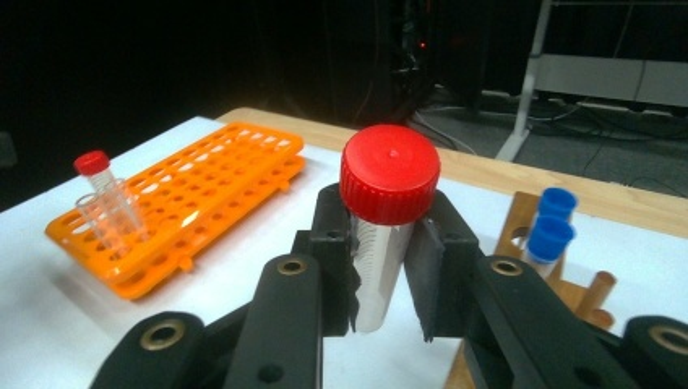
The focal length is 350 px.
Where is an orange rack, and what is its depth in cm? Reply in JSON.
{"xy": [202, 174], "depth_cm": 37.2}
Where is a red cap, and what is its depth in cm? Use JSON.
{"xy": [390, 175], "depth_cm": 7.4}
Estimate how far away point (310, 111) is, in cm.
170.1
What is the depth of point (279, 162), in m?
0.388
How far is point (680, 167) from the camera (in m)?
1.362
